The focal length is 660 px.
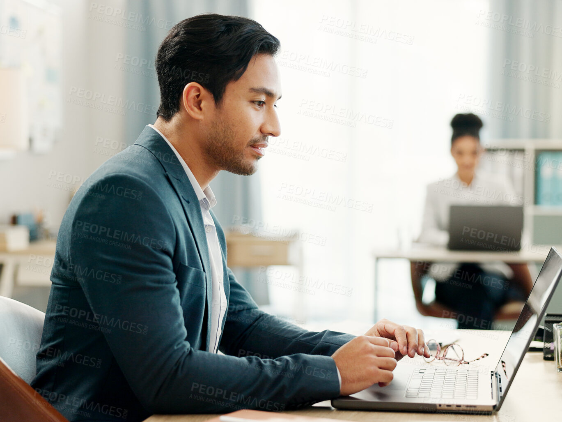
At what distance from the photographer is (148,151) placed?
1.24m

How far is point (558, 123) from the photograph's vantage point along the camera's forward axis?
455 centimetres

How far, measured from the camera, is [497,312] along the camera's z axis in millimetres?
3518

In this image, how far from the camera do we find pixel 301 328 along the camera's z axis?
1.42 meters

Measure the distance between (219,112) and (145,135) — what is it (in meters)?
0.15

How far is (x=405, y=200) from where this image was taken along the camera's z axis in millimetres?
4898

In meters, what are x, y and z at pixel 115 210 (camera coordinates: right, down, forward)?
(-0.26, 0.00, 1.05)

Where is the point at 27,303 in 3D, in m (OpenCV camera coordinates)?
(-1.39, 0.50, 3.70)

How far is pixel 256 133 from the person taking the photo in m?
1.32

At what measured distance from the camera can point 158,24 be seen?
503 centimetres

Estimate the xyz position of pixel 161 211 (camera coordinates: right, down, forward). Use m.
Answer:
(-0.19, 0.00, 1.09)

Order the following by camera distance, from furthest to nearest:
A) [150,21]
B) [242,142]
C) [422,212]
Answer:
[150,21]
[422,212]
[242,142]

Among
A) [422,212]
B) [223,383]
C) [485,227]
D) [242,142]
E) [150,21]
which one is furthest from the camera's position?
[150,21]

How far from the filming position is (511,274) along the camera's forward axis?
350 centimetres

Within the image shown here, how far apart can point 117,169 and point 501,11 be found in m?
4.19

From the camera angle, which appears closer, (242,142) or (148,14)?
(242,142)

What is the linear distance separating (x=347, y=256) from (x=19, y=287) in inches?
93.4

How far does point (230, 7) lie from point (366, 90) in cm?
120

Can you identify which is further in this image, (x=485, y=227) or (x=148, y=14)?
(x=148, y=14)

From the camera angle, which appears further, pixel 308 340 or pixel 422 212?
pixel 422 212

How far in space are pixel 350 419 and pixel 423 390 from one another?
0.58 feet

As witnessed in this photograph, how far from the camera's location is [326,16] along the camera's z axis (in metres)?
4.91

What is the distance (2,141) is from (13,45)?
1.25 m
